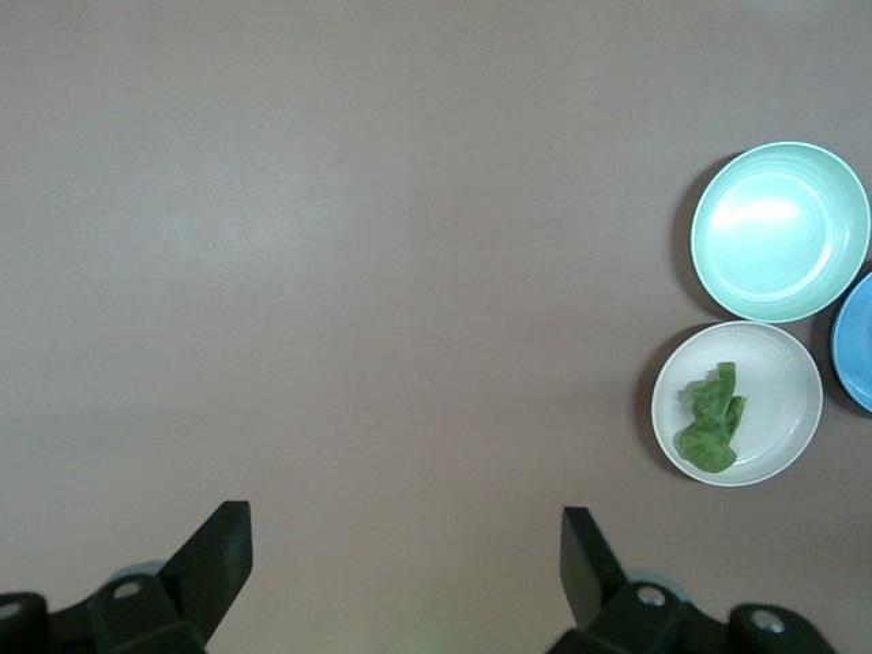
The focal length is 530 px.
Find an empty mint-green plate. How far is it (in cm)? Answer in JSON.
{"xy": [781, 230], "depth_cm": 59.8}
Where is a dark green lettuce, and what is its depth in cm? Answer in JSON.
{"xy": [713, 423], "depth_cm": 59.9}
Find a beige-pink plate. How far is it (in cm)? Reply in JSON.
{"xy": [788, 371], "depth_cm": 61.1}
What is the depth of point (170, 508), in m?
0.654
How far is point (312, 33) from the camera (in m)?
0.578
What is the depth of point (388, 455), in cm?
64.4
